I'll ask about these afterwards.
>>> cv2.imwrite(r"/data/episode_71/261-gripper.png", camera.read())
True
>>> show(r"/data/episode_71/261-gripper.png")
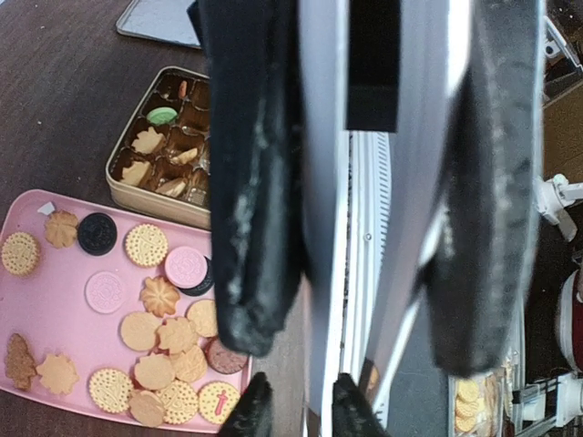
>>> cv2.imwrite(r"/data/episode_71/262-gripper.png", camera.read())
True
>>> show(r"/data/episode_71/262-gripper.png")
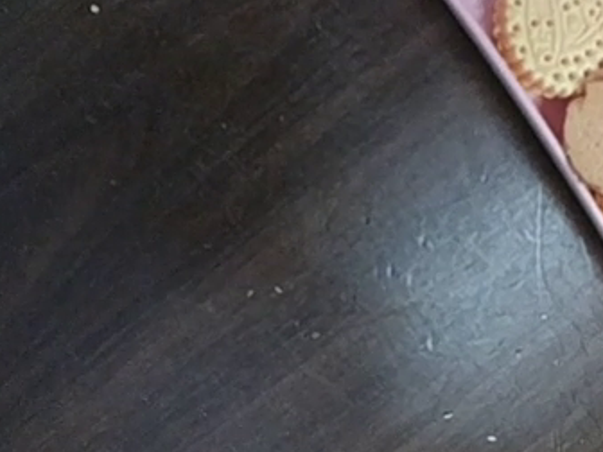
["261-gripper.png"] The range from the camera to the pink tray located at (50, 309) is 0.238 m.
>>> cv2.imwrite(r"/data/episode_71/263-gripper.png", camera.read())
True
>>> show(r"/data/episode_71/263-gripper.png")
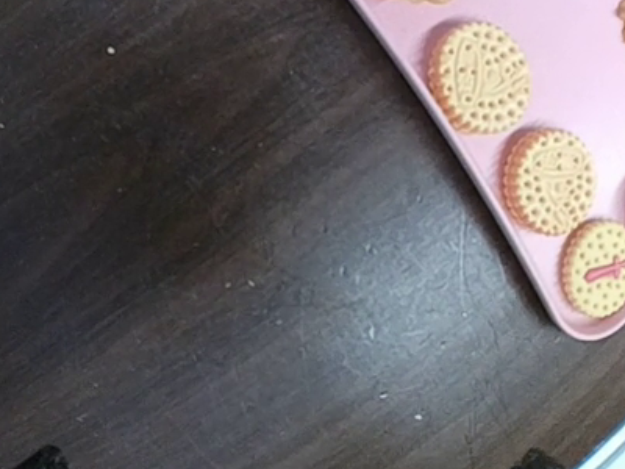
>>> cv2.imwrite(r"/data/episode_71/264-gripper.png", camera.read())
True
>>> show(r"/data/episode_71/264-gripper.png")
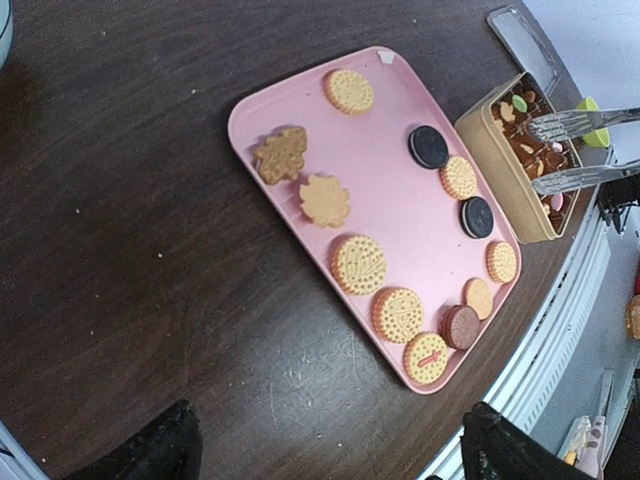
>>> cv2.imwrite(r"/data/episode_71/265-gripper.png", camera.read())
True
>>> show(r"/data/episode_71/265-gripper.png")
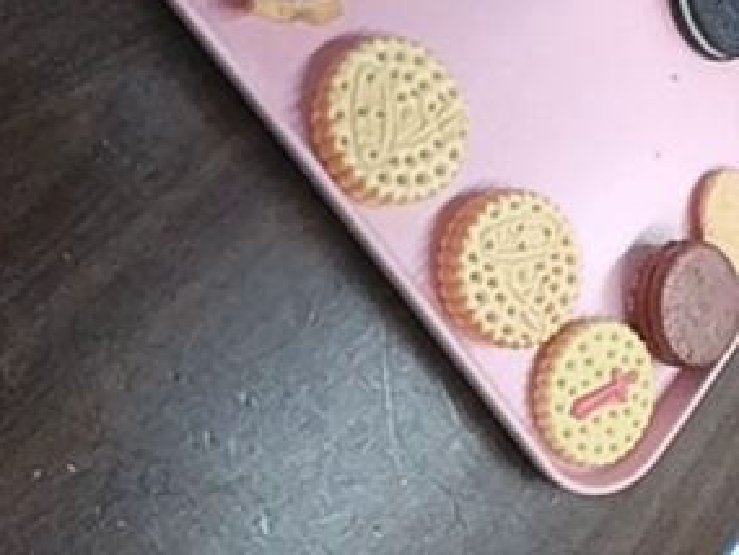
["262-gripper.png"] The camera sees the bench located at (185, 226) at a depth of 0.194 m.
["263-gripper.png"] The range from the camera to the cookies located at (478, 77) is 0.204 m.
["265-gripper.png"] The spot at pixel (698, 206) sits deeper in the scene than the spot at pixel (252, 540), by 0.070 m.
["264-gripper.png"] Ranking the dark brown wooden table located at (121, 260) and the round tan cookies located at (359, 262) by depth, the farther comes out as the round tan cookies.
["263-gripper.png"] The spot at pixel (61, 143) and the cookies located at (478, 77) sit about 0.172 m from each other.
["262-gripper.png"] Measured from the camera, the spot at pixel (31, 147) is 0.186 m away.
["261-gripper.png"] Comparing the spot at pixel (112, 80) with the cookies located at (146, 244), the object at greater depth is the spot at pixel (112, 80).
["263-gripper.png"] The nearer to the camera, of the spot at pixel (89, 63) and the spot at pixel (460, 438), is the spot at pixel (89, 63).
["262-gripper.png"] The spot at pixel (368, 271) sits 0.200 m from the camera.
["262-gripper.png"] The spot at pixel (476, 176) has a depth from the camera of 0.197 m.
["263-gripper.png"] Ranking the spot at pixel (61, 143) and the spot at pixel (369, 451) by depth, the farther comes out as the spot at pixel (369, 451).
